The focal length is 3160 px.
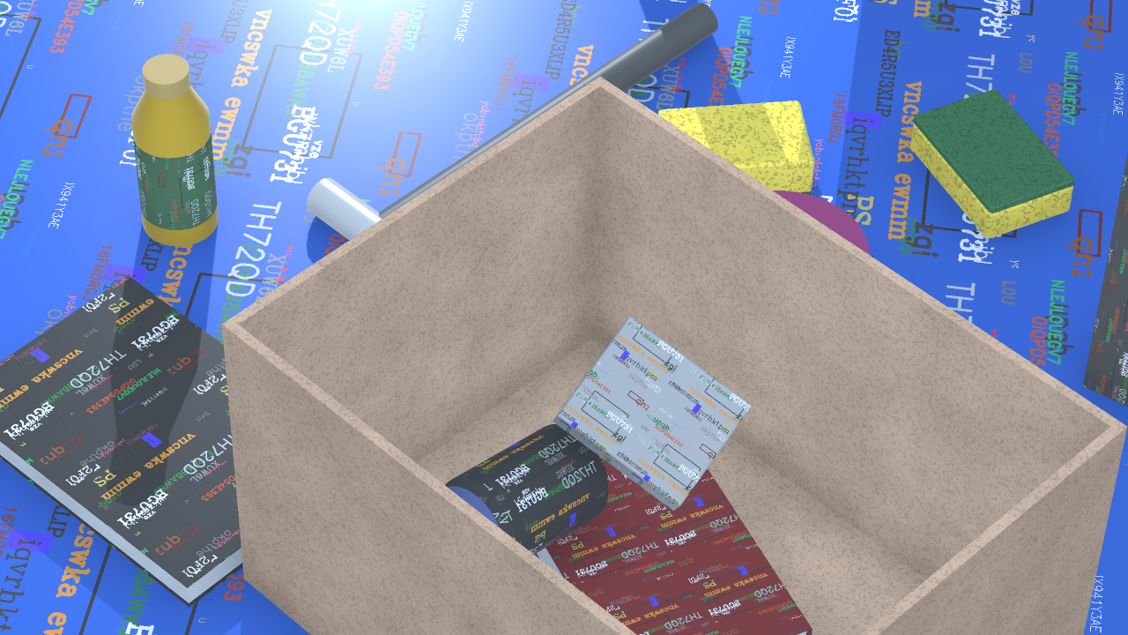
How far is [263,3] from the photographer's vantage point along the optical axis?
2291 mm

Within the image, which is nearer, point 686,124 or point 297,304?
point 297,304

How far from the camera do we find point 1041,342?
81.18 inches

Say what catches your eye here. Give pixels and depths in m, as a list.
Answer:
- box (652, 414): 1.857 m
- jar (538, 488): 1.842 m

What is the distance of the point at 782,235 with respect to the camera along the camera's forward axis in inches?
72.51

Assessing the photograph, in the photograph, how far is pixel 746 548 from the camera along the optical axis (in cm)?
189.8

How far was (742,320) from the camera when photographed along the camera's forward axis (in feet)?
6.291

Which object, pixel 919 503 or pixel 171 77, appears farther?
pixel 171 77

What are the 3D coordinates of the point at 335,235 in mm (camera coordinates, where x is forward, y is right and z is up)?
(2122, -154, 55)

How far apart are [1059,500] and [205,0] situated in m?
0.860

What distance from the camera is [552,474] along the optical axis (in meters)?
1.851

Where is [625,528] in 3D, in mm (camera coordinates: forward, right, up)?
(1908, 37, -127)

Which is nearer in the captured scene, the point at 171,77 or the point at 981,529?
the point at 981,529

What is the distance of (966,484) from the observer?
1836 millimetres

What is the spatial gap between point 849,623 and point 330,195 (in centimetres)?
47.5

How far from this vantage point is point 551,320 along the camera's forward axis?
2004mm

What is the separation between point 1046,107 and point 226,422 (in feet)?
2.101

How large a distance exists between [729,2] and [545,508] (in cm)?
58.6
